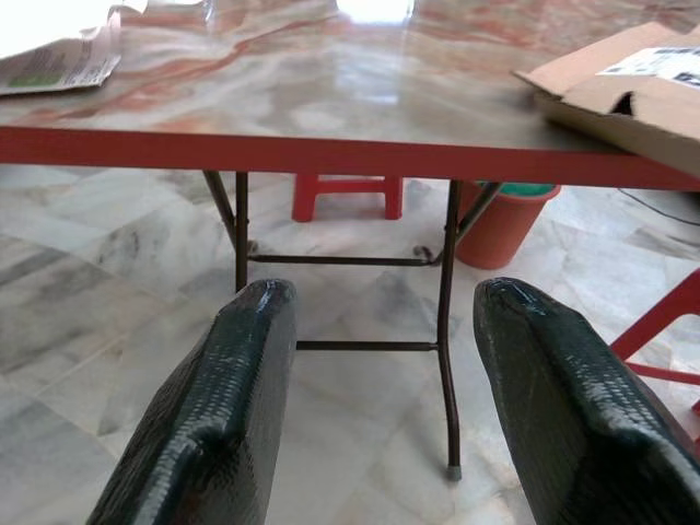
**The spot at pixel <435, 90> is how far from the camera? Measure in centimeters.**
Around 24.7 cm.

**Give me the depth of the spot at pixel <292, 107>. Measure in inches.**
The spot at pixel <292, 107> sits about 8.6 in away.

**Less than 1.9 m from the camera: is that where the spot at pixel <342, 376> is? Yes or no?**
yes

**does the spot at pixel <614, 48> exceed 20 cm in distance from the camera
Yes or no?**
yes

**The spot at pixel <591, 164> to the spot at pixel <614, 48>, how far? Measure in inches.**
I'd say 6.1 in.

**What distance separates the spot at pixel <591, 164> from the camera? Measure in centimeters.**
Maybe 20.8 cm.

